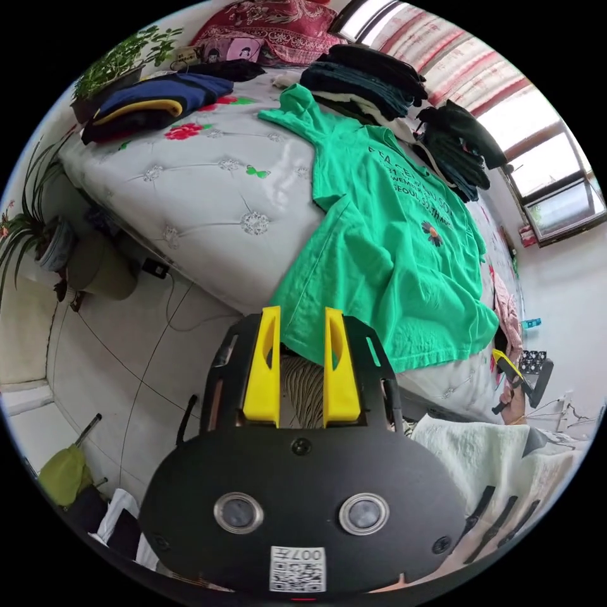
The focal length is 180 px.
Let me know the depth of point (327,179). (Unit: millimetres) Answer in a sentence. The distance from the camera to point (327,179) is 261 millimetres.
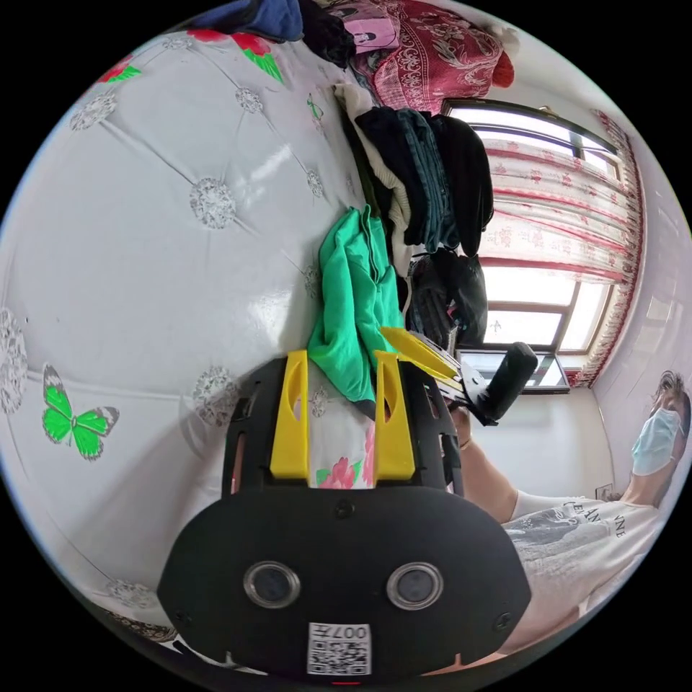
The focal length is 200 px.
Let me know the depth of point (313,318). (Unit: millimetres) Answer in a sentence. The distance from the camera to point (313,318) is 202 millimetres.
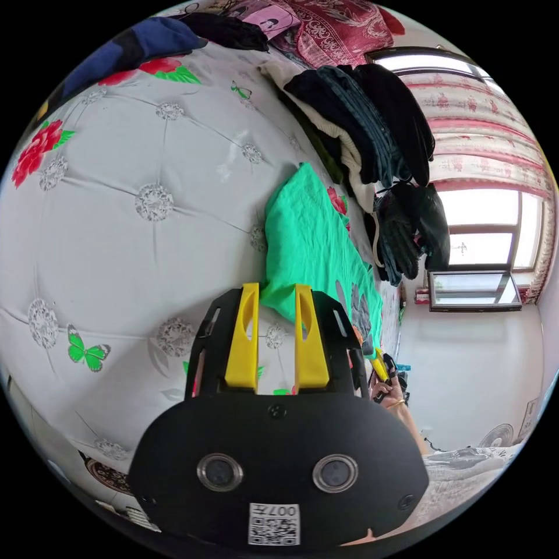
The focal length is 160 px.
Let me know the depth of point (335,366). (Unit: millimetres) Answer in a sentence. The distance from the camera to point (335,366) is 67 millimetres.
